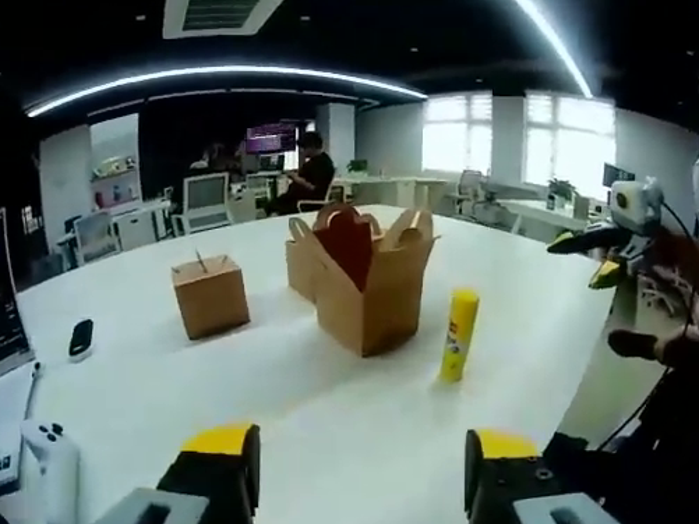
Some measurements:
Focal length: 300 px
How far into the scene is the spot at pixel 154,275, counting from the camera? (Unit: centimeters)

60.4 cm

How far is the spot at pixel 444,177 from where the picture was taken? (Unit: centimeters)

514.5 cm

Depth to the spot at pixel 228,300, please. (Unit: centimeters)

37.6 cm

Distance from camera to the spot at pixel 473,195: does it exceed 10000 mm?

no

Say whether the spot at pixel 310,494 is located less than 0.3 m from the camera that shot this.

yes

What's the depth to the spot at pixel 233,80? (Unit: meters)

3.882 m

